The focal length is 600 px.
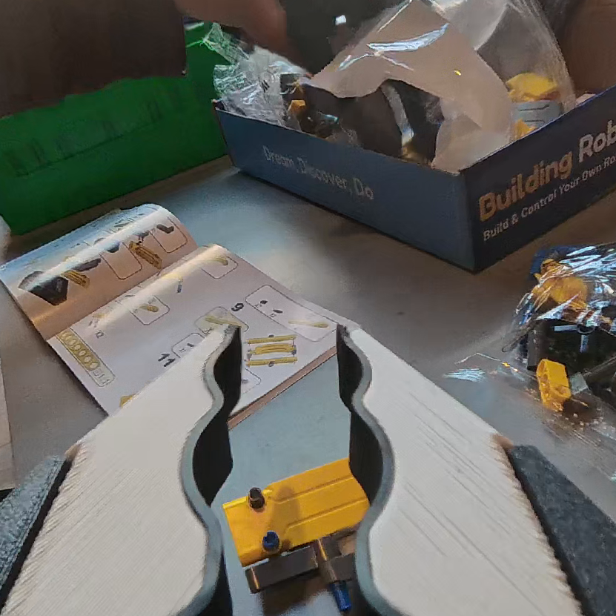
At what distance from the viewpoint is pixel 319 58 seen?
367mm

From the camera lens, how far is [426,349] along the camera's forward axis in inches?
11.28

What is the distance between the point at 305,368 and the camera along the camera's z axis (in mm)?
298

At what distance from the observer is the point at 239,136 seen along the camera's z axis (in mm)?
530

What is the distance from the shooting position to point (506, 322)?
28.7 cm
